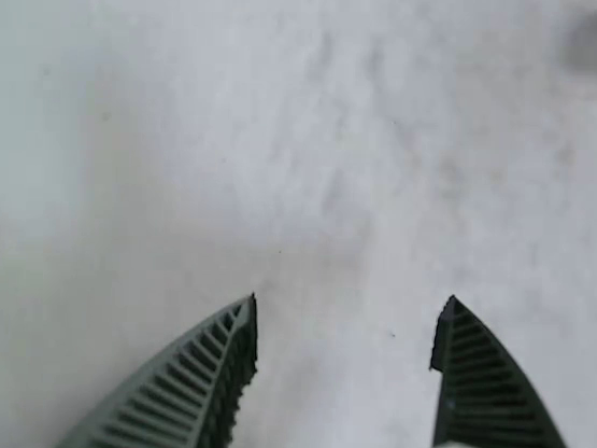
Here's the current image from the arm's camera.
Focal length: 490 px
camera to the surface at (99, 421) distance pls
Roughly 8.3 cm
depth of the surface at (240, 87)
Roughly 16.4 cm
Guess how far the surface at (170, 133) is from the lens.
Roughly 16.5 cm
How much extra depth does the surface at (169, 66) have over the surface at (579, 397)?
Roughly 2.4 cm
